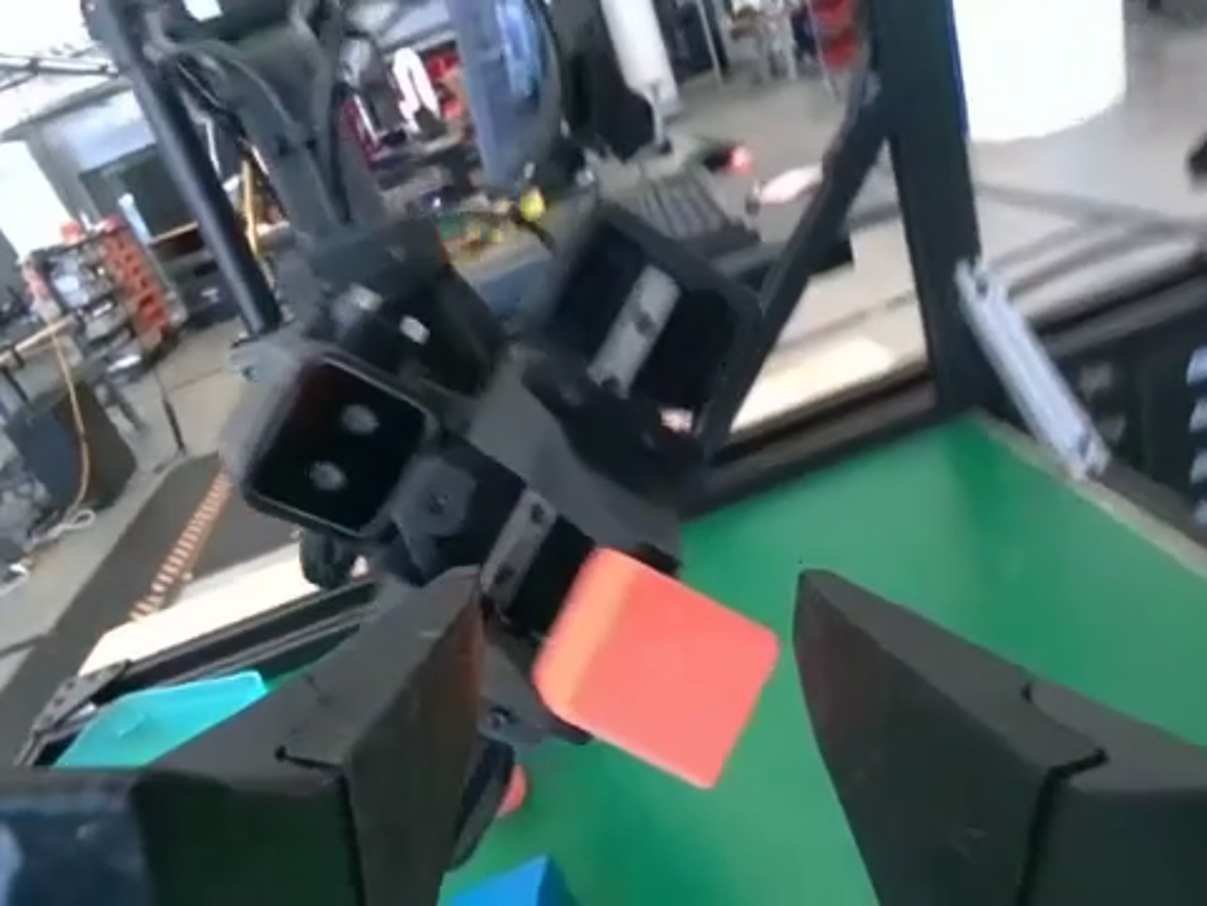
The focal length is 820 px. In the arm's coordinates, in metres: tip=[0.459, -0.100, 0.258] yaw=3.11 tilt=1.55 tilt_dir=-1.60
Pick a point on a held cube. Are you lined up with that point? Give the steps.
Held cube: pixel (655, 665)
Spot straight below the gripper: below the image
Offset right in the image ≈ -0.004 m
Offset up in the image ≈ 0.020 m
Image right, in the arm's axes = (cos(yaw), sin(yaw)) = (cos(3.11), sin(3.11)) = (-1.000, 0.032)
Image up, in the arm's axes = (-sin(yaw), cos(yaw)) = (-0.032, -1.000)
Move = offset right * image right + offset up * image up = -0.004 * (-1.000, 0.032) + 0.020 * (-0.032, -1.000) = (0.003, -0.020) m
Target = tip + move = (0.459, -0.100) + (0.003, -0.020) = (0.462, -0.120) m
Length of the move = sqrt(0.003^2 + (-0.020)^2) = 0.02022 m
Lined up (within 0.02 m)? 0.02022 >= 0.02, so no
